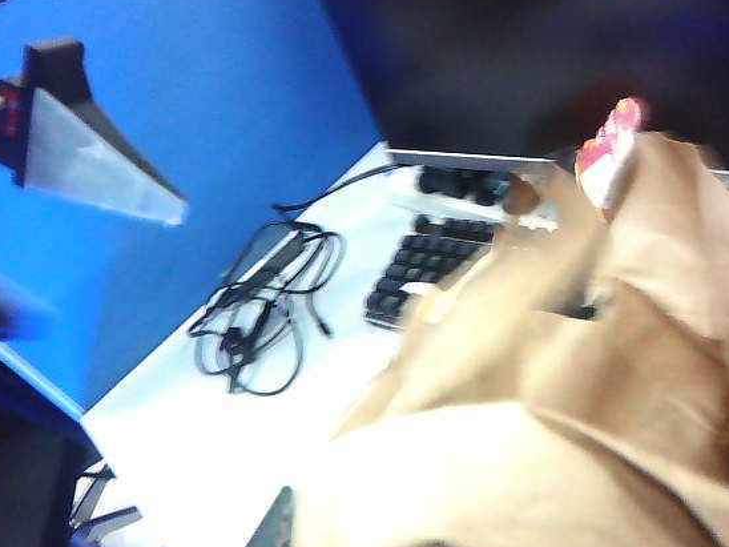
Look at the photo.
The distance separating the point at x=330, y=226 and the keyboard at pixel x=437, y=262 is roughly 23 centimeters.
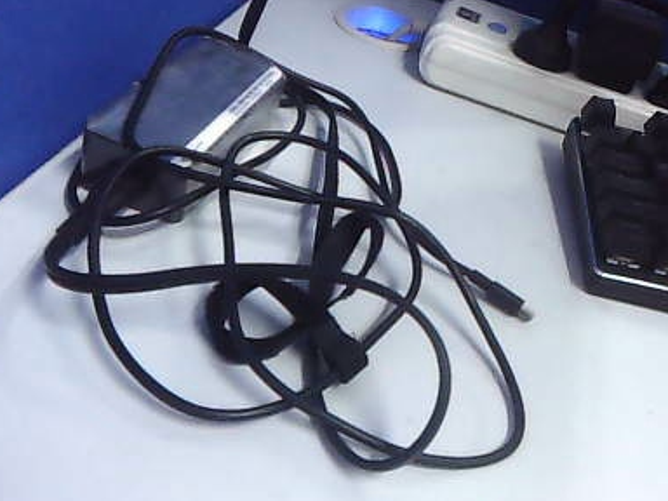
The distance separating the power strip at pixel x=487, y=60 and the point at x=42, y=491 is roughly 36 centimeters.
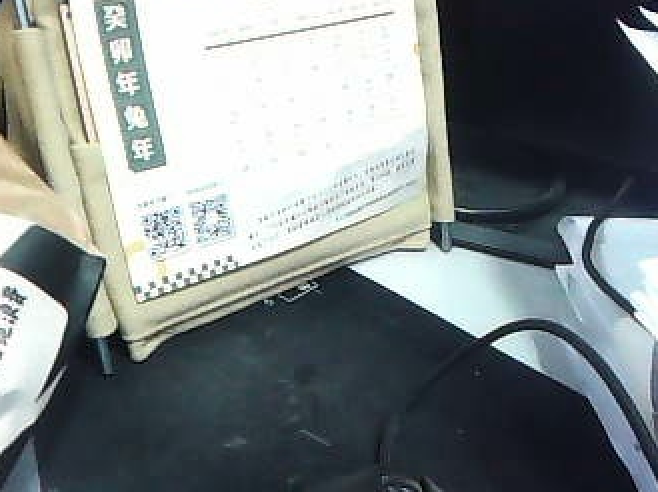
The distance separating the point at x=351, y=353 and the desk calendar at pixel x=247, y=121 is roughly 10 centimeters.
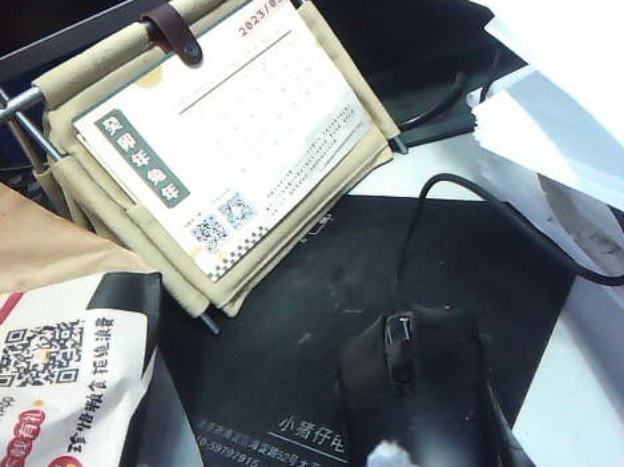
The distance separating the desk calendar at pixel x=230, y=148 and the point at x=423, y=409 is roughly 21 centimeters.
